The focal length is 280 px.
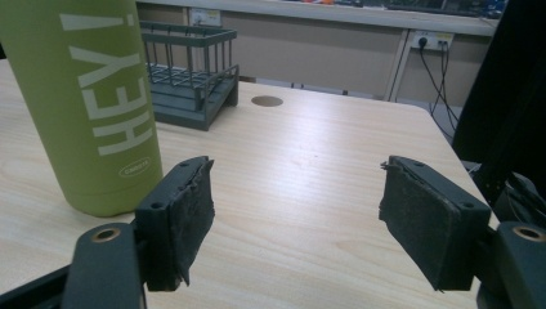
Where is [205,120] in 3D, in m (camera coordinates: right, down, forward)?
(-0.078, -0.040, 0.327)

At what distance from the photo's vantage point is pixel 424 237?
8.1cm

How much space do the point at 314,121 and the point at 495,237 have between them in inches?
12.87

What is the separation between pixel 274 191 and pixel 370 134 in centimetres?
18.2

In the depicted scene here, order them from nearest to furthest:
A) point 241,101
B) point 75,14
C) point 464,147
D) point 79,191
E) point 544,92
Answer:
1. point 75,14
2. point 79,191
3. point 241,101
4. point 544,92
5. point 464,147

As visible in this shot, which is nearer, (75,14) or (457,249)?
(457,249)

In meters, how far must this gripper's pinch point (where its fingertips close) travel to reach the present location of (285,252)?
0.094

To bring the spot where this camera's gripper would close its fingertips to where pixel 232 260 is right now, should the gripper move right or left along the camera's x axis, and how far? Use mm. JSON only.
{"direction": "left", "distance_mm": 34}

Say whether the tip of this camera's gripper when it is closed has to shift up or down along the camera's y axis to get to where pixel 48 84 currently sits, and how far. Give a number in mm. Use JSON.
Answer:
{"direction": "up", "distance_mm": 44}

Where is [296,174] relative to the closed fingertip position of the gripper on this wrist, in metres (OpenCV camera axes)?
(0.014, 0.012, 0.156)

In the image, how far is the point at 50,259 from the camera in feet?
0.550

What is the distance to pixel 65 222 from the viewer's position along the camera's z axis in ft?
0.635

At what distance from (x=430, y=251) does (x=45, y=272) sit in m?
0.197

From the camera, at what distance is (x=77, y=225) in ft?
0.628

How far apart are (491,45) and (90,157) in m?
1.427

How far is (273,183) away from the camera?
253 millimetres

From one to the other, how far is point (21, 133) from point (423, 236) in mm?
381

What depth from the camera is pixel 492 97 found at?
117.6 centimetres

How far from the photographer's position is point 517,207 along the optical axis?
3.964 ft

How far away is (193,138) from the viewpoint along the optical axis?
1.038 feet

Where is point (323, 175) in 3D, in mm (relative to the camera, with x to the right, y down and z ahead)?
(50, 20, 270)

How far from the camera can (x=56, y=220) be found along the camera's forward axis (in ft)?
0.636

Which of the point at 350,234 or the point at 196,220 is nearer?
the point at 196,220

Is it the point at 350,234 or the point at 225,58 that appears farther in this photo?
the point at 225,58

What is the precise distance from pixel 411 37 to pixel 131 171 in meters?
1.543

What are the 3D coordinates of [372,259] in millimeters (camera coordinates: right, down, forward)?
(67, 70, 186)

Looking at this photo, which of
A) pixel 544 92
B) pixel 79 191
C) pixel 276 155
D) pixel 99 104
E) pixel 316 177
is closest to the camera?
pixel 99 104
